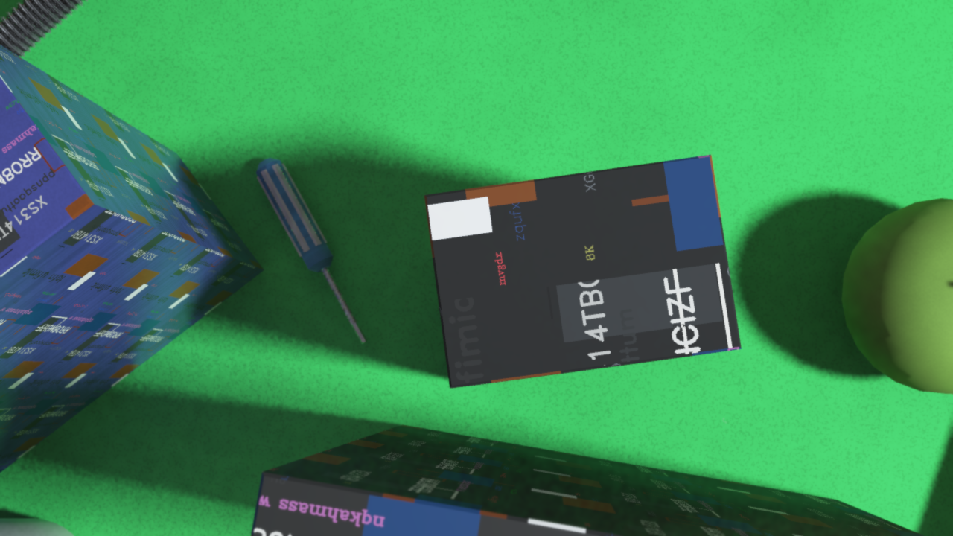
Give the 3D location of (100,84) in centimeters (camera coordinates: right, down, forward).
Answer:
(-17.9, -8.7, 58.0)

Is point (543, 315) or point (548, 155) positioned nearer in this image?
point (543, 315)

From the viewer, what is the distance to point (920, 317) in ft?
1.576

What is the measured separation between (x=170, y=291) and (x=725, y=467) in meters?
0.256

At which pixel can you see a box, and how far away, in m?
(581,272), 0.397 m

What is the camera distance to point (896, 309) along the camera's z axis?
48.5cm

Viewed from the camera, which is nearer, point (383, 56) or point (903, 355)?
point (903, 355)

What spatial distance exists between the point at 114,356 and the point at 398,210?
143mm

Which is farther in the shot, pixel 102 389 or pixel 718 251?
pixel 102 389

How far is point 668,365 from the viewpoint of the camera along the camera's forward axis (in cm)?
55.4

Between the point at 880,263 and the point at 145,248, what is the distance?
28.7cm

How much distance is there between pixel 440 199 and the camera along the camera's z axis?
0.401m

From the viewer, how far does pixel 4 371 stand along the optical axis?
0.433 m

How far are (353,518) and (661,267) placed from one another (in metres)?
0.160

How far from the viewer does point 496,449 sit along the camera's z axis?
495mm

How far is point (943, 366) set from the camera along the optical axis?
485 millimetres

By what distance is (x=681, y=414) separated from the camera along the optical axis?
55.2 cm

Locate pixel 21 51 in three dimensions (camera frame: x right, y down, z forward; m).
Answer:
(-0.211, -0.100, 0.564)
